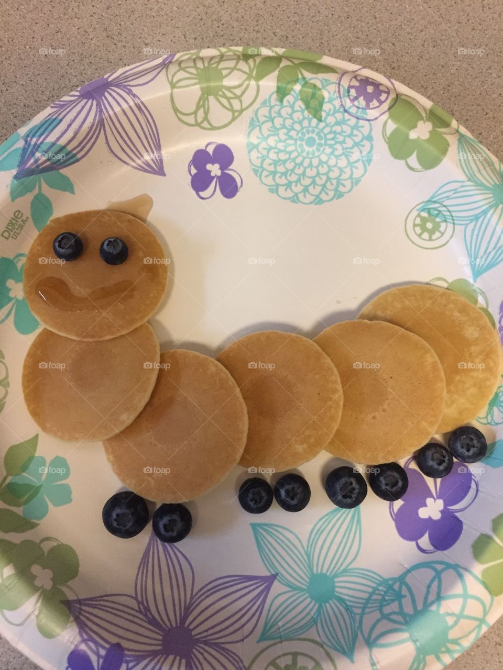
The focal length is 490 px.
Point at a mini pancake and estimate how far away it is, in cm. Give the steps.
Position in the image: (182, 431)
Edge pixels: (143, 497), (221, 365)
Apparent size = √((221 - 143)² + (497 - 365)²) = 153 px
True size ≈ 5.3 cm
Depth = focal length · true size / apparent size = 490 · 5.3 / 153 = 17.0 cm
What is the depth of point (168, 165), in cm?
18.7
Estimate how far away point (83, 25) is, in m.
0.210
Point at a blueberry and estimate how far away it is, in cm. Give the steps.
Position in the image: (126, 514)
Edge pixels: (109, 532), (140, 497)
Apparent size = √((140 - 109)² + (532 - 497)²) = 47 px
True size ≈ 1.6 cm
Depth = focal length · true size / apparent size = 490 · 1.6 / 47 = 16.7 cm
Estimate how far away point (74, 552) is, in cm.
16.9
